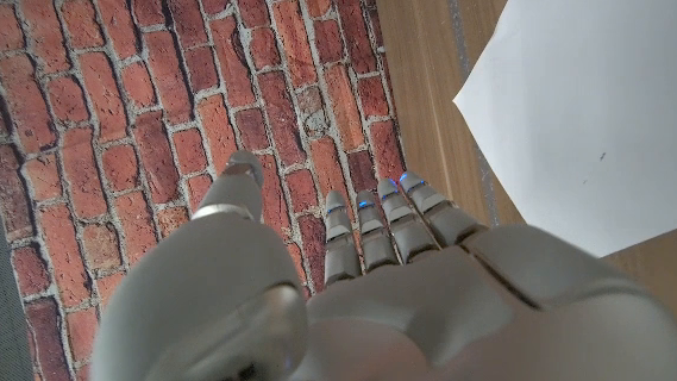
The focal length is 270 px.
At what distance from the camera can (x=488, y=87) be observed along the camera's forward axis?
0.306 m

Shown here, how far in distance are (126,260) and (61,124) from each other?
291 mm

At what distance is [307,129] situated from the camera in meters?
0.596

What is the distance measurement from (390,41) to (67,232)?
2.446ft

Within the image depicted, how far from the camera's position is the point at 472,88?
0.332 metres

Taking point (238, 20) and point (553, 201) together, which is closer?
point (553, 201)

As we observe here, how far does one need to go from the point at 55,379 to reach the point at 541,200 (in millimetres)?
873

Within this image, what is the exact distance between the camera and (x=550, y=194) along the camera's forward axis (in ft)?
0.813

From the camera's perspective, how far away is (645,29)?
16.4cm

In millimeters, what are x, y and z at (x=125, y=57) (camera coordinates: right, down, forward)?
(-447, -255, 580)

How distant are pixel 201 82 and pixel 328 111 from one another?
0.914ft

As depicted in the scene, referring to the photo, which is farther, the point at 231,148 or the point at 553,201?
the point at 231,148

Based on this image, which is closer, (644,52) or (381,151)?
(644,52)

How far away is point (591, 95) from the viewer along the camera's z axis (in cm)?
19.9

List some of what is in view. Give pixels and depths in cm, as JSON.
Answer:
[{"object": "sheet", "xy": [610, 113], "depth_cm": 18.8}]

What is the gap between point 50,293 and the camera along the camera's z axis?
1.746ft

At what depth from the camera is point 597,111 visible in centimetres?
19.6

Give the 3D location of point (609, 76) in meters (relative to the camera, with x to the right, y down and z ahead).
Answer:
(0.190, -0.073, 0.186)
